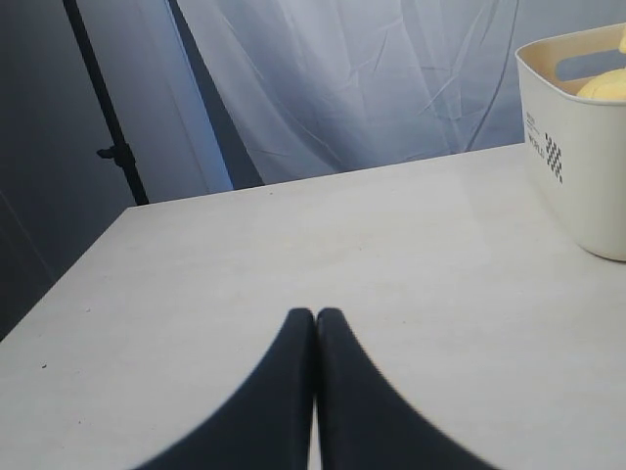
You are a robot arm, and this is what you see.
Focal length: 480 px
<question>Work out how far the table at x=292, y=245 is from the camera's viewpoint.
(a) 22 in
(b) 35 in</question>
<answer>(a) 22 in</answer>
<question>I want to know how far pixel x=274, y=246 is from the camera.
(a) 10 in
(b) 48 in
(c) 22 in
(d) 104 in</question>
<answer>(c) 22 in</answer>
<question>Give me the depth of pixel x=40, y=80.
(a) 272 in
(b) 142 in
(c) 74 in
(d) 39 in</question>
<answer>(d) 39 in</answer>
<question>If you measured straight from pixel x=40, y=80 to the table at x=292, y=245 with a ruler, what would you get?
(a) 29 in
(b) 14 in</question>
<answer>(a) 29 in</answer>
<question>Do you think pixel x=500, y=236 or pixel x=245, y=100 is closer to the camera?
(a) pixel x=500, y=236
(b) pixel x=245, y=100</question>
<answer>(a) pixel x=500, y=236</answer>
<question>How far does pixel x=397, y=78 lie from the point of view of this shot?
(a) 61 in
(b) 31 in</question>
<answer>(b) 31 in</answer>
